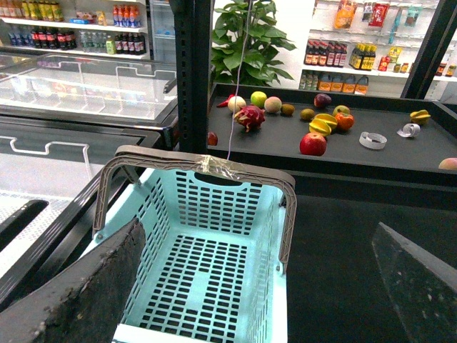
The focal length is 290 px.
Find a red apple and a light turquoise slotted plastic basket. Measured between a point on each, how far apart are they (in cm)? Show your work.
Red apple: pixel (313, 144), depth ~ 104.2 cm
Light turquoise slotted plastic basket: pixel (210, 285), depth ~ 58.3 cm
Offset across the image ~ 48.4 cm
Depth offset = 104.2 - 58.3 = 45.9 cm
Distance = sqrt(offset across the image**2 + depth offset**2) = sqrt(48.4**2 + 45.9**2) = 66.7 cm
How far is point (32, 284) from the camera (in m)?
0.404
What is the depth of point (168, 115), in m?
0.921
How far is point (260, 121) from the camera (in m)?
1.224
